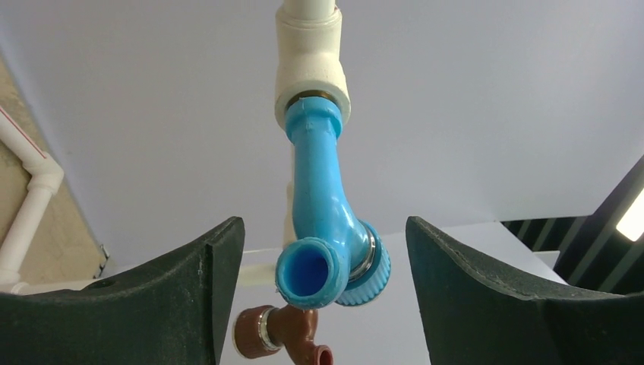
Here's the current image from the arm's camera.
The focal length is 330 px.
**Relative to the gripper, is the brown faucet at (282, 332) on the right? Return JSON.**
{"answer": false}

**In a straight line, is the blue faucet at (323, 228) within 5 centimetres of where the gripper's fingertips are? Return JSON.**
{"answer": true}

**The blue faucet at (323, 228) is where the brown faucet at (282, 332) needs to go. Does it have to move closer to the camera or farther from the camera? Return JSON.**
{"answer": "closer"}

